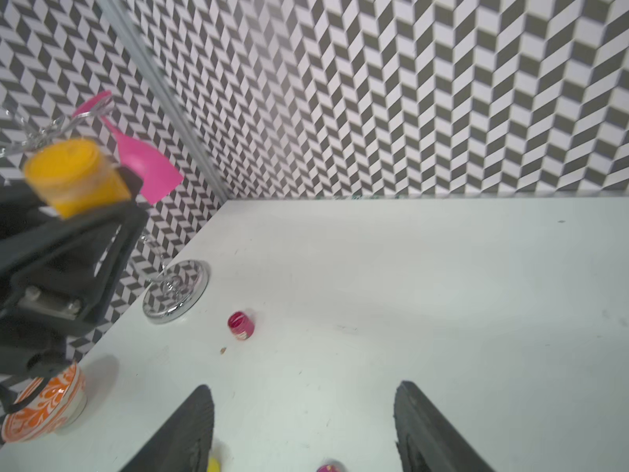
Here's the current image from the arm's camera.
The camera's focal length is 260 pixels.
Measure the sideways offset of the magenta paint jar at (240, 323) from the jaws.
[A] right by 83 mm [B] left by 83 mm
B
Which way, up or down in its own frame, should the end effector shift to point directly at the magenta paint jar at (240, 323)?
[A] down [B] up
A
